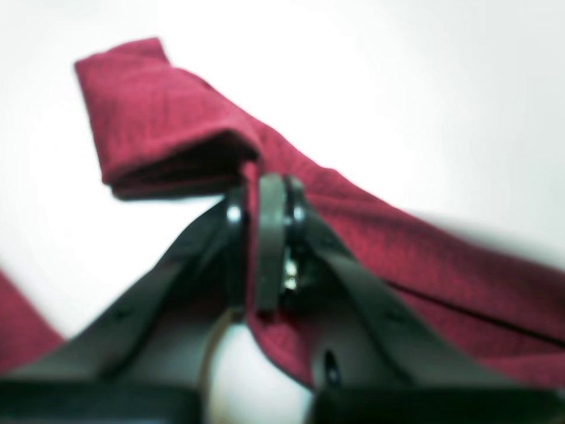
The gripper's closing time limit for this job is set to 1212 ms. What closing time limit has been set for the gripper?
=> 1212 ms
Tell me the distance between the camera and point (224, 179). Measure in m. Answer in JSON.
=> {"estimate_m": 0.117}
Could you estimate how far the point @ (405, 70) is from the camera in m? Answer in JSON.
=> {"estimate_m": 0.148}
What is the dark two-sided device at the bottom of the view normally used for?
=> Gripping and holding objects
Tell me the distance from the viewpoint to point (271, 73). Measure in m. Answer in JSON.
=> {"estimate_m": 0.141}
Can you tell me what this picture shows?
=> A dark gripper is holding a folded piece of deep red fabric above a plain white surface, with more red material at the left edge.
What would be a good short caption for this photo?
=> A robot gripper pinching dark red cloth over a white surface.
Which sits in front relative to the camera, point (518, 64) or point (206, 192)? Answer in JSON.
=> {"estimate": "point (206, 192)"}
